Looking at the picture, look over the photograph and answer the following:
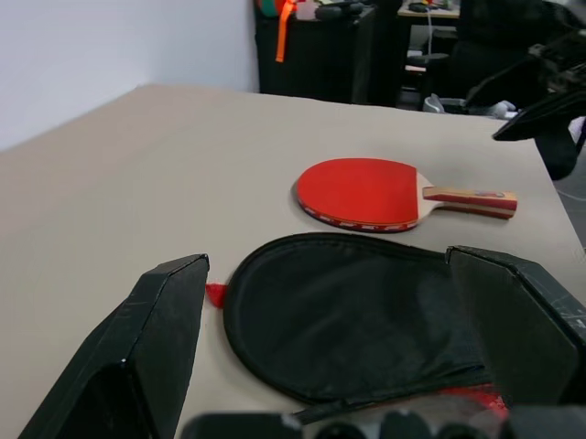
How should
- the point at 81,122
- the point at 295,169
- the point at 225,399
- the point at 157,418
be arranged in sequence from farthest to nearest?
1. the point at 81,122
2. the point at 295,169
3. the point at 225,399
4. the point at 157,418

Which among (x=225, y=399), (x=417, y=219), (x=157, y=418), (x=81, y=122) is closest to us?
(x=157, y=418)

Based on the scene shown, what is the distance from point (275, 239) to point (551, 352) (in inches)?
11.75

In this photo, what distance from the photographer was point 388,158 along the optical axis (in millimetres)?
496

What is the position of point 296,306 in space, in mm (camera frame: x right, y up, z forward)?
(2, -69, 295)

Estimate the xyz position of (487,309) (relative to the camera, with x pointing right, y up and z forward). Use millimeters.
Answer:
(46, -21, 84)

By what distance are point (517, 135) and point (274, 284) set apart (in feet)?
0.814

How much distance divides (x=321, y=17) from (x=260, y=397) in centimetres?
107.6

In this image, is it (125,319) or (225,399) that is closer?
(125,319)

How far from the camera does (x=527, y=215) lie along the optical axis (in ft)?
1.304

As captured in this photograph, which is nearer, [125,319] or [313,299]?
[125,319]

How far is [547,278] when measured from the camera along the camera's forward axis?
0.238 ft

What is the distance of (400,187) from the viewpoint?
0.421 m

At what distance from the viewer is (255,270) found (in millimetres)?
324

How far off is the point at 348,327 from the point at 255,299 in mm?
78

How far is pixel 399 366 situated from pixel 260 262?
146 mm

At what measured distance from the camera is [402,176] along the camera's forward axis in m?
0.439

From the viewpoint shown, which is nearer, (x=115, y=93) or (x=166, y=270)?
(x=166, y=270)

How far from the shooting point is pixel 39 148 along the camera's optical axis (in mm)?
530

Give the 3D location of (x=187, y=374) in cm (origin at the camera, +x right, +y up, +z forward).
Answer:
(-2.4, -3.5, 8.2)

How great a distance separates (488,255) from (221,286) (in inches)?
9.86

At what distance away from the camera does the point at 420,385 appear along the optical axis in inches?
9.31

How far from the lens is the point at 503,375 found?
78 mm
